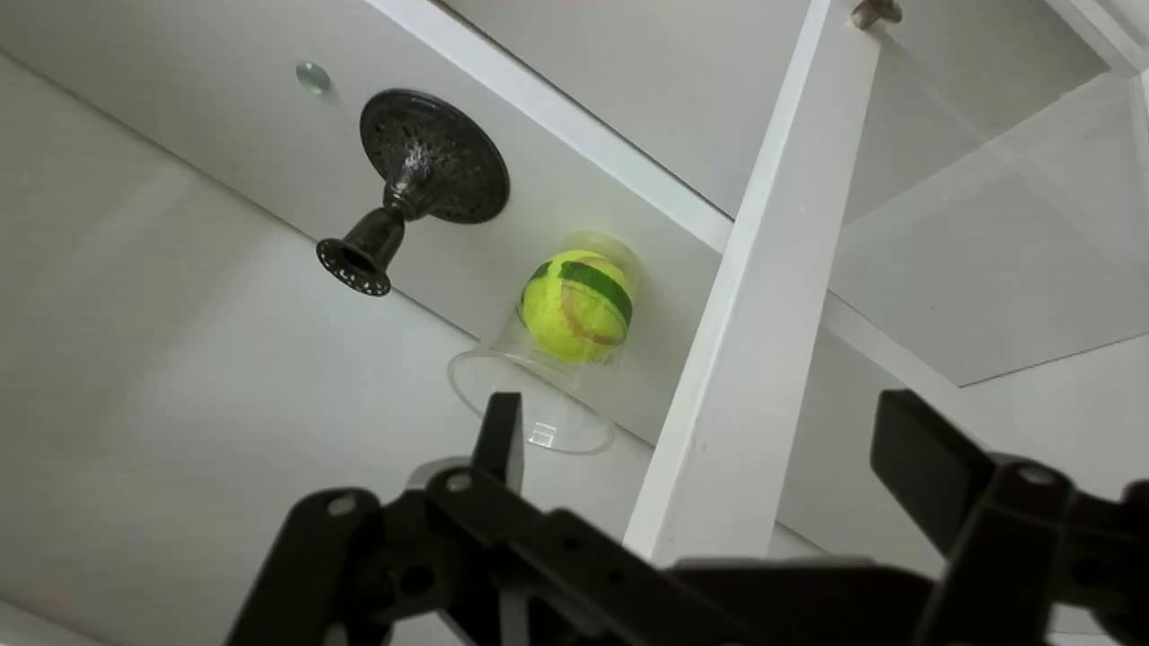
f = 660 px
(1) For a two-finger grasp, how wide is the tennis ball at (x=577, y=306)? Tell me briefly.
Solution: 61 mm, roughly.
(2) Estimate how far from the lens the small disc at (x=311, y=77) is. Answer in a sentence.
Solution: Its depth is about 354 mm.
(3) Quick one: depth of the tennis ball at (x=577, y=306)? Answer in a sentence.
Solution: The camera is 343 mm from the tennis ball at (x=577, y=306).
